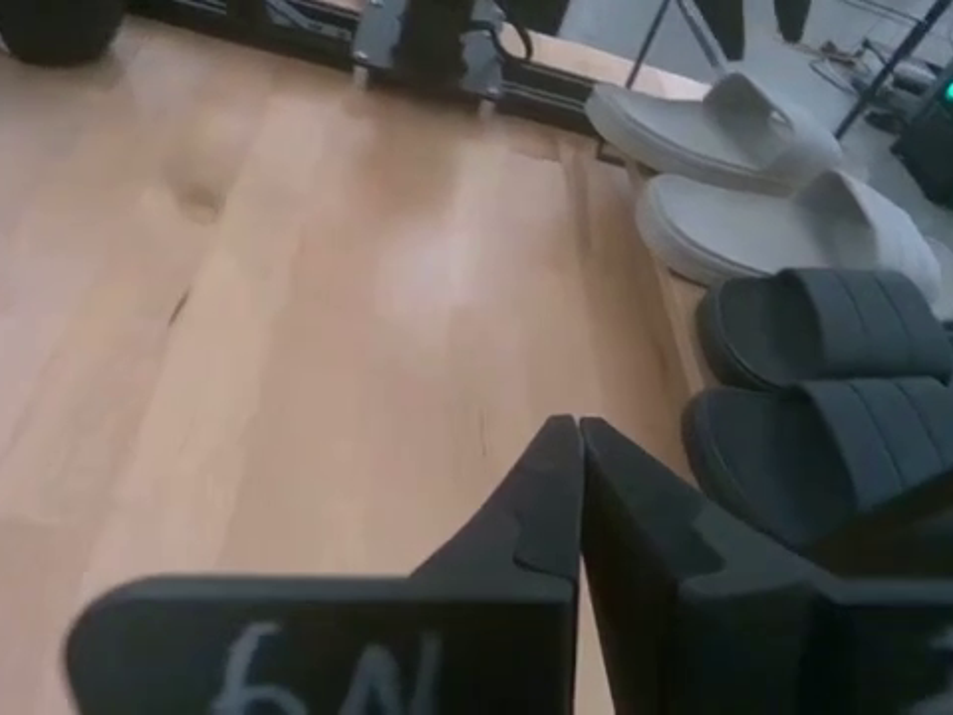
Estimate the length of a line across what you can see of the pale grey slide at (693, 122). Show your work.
Physical size ≈ 19.3 cm
Opposite edges: (586, 105), (840, 147)
Size in pixels = sqrt((840 - 586)^2 + (147 - 105)^2) = 257 px
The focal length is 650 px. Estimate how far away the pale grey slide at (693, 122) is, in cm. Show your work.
Depth = focal length * physical size / size in pixels = 650 * 19.3 / 257 = 48.8 cm
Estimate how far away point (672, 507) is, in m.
0.07
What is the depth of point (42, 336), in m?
0.30
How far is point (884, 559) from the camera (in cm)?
26.7
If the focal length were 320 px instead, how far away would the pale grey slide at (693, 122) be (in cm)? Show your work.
Depth = focal length * physical size / size in pixels = 320 * 19.3 / 257 = 24.0 cm
